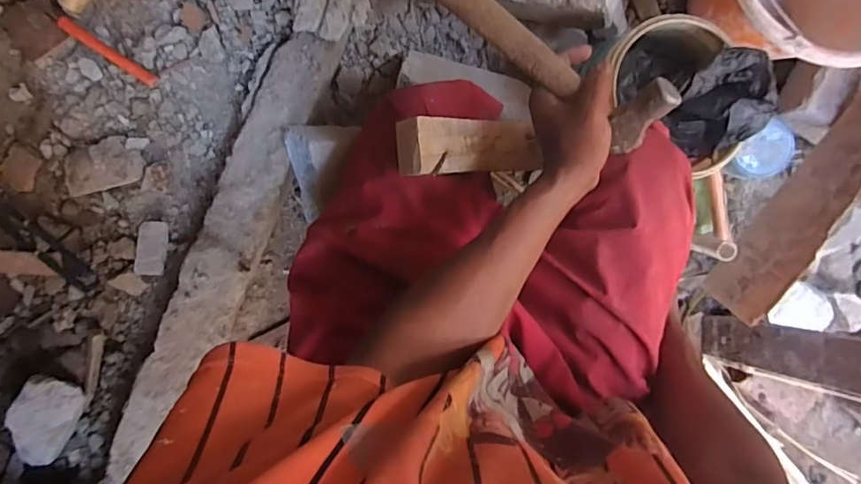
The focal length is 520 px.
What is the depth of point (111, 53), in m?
0.713
